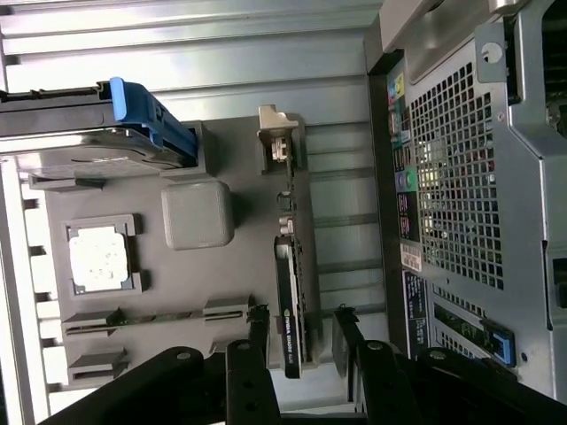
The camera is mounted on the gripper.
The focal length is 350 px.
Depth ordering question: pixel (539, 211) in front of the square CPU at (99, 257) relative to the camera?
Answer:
yes
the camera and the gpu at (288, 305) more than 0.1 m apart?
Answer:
yes
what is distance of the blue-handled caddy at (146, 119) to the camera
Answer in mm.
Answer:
It's roughly 142 mm from the lens.
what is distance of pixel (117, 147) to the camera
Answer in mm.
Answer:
Maybe 156 mm.
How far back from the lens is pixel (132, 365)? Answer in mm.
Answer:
It's roughly 290 mm from the lens.
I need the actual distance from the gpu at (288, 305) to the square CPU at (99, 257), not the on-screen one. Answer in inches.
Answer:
Estimated: 6 in.
